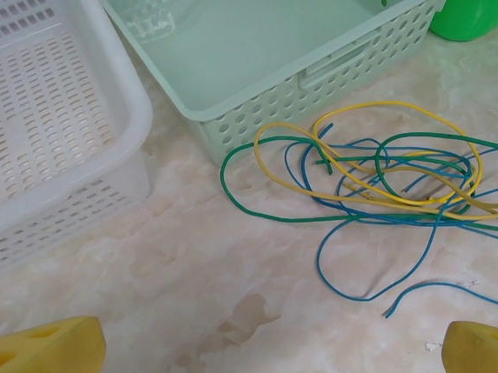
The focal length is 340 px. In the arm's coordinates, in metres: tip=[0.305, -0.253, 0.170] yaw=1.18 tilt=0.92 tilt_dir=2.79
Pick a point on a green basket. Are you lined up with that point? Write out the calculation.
Green basket: at (464, 19)
Going straight down, the gripper lands at: (282, 364)
Gap right in the image ≈ 0.171 m
Gap up in the image ≈ 0.289 m
Image right, in the arm's axes = (cos(yaw), sin(yaw)) = (cos(1.18), sin(1.18)) = (0.381, 0.925)
Image up, in the arm's axes = (-sin(yaw), cos(yaw)) = (-0.925, 0.381)
Move = gap right * image right + gap up * image up = 0.171 * (0.381, 0.925) + 0.289 * (-0.925, 0.381) = (-0.202, 0.268) m
Target = tip + move = (0.305, -0.253) + (-0.202, 0.268) = (0.103, 0.015) m
Distance to move = sqrt((-0.202)^2 + 0.268^2) = 0.336 m
Lined up (within 0.02 m)? 0.336 >= 0.02, so no
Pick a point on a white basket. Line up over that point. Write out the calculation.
White basket: at (76, 110)
Going straight down, the gripper lands at: (282, 364)
Gap right in the image ≈ -0.205 m
Gap up in the image ≈ 0.229 m
Image right, in the arm's axes = (cos(yaw), sin(yaw)) = (cos(1.18), sin(1.18)) = (0.381, 0.925)
Image up, in the arm's axes = (-sin(yaw), cos(yaw)) = (-0.925, 0.381)
Move = gap right * image right + gap up * image up = -0.205 * (0.381, 0.925) + 0.229 * (-0.925, 0.381) = (-0.290, -0.102) m
Target = tip + move = (0.305, -0.253) + (-0.290, -0.102) = (0.015, -0.355) m
Distance to move = sqrt((-0.290)^2 + (-0.102)^2) = 0.307 m
Lined up before the move (within 0.02 m)? 0.307 >= 0.02, so no
